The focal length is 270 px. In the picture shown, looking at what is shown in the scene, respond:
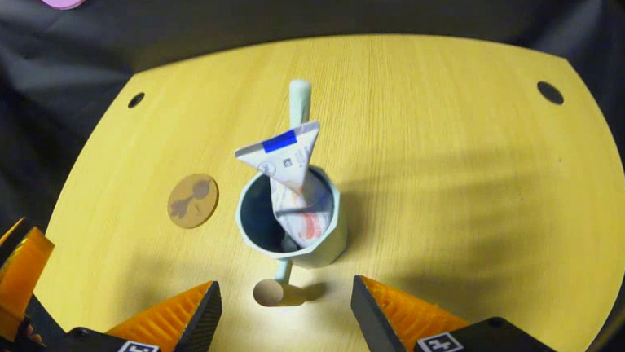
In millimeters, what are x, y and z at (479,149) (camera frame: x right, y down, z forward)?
(205, -35, 270)

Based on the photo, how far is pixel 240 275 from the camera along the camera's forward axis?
0.256m

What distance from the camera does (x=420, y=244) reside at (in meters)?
0.236

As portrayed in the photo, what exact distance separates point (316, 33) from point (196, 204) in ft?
1.348

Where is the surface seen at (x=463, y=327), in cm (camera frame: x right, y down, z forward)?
(6.6, 7.2, 7.8)

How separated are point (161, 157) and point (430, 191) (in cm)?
39.2

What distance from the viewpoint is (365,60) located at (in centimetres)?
39.1

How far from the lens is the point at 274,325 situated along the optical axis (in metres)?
0.222

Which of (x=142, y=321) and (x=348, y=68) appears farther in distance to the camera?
(x=348, y=68)

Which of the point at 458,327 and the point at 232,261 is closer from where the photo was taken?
the point at 458,327

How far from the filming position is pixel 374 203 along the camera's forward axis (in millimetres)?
270

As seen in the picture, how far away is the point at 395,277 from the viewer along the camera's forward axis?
0.225 meters

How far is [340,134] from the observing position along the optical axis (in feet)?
1.072

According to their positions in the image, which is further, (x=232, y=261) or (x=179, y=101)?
(x=179, y=101)

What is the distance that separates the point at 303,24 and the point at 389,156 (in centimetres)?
33.9

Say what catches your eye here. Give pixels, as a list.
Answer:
- cup (325, 250)

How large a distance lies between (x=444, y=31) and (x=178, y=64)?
2.012 ft

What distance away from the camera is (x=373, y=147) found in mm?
306
